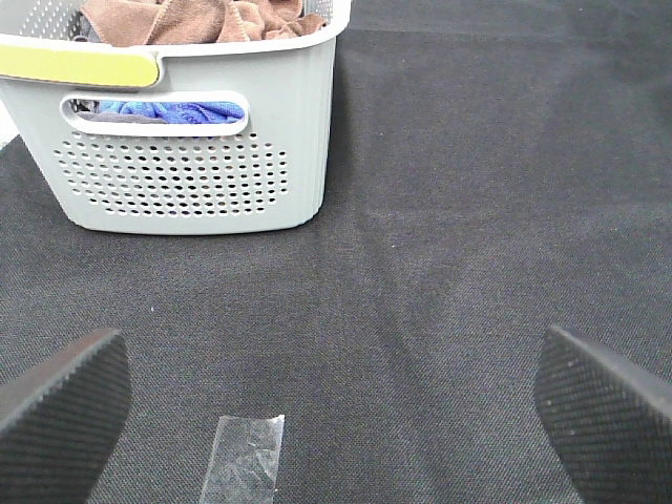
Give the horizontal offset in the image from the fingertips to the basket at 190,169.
10.1 cm to the left
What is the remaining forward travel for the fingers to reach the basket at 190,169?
roughly 26.9 cm
